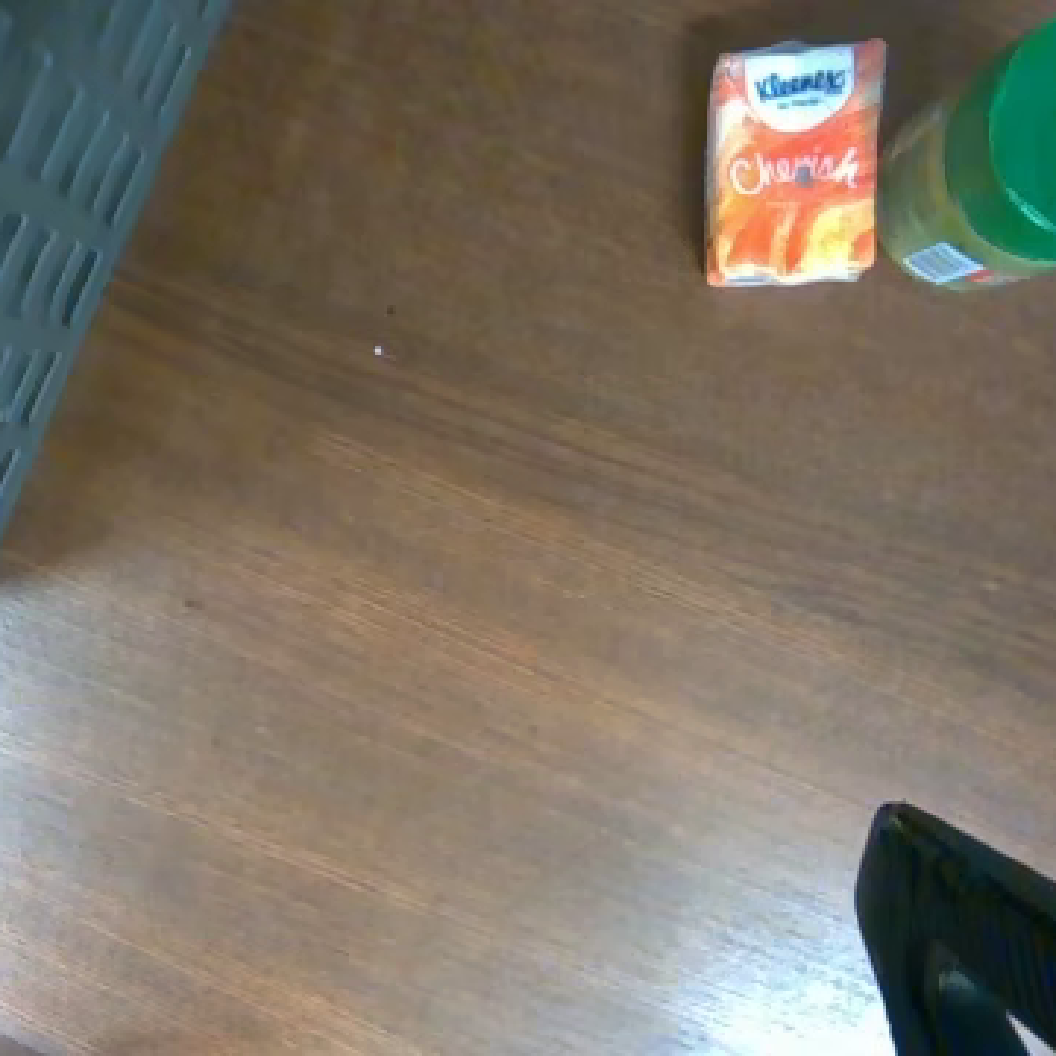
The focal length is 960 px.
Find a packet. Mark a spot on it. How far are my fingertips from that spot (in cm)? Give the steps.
Where the fingertips would meet: at (387, 866), depth ≈ 9.5 cm
Packet: at (796, 98), depth ≈ 31.5 cm
Forward = object depth - fingertip depth = 31.5 - 9.5 = 22.0 cm
Right of the fingertips ≈ 13.4 cm
Down from the fingertips ≈ -17.8 cm
Total distance = √(forward² + right² + down²) = √(22.0² + 13.4² + (-17.8)²) = 31.3 cm
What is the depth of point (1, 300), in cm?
26.9
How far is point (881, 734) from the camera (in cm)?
35.6
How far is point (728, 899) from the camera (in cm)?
36.7
